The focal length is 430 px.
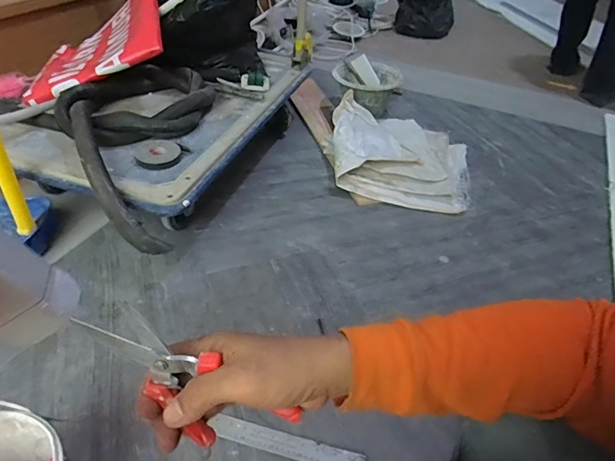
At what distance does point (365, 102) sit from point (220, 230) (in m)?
0.732

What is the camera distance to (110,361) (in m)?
0.806

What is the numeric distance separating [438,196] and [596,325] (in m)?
0.926

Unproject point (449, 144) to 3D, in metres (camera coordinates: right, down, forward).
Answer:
(0.478, -0.288, 1.443)

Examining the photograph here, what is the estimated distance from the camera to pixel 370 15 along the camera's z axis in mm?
2286

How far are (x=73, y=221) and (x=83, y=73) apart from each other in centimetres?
39.0

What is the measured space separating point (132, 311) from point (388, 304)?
0.541 m

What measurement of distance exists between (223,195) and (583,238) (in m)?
0.990

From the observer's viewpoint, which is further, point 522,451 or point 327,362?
point 522,451

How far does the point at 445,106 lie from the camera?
1.672 m

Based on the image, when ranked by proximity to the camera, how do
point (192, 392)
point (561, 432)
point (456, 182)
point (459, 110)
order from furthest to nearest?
point (459, 110) > point (456, 182) > point (561, 432) > point (192, 392)

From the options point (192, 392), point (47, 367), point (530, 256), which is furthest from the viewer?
point (530, 256)

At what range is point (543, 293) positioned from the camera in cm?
102.2

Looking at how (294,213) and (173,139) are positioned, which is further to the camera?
(294,213)

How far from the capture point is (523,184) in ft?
4.242

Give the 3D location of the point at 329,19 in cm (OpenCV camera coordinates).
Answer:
(11.0, -104.4, 212.2)

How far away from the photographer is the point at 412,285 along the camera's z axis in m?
0.988

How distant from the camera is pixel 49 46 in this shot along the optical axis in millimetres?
1226

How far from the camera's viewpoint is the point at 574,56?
6.853 feet

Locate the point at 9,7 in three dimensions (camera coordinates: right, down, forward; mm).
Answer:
(-792, -594, 1139)

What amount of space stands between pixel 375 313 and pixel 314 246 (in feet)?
0.807

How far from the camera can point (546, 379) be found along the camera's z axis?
32.3 cm

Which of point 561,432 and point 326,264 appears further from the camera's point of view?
point 326,264
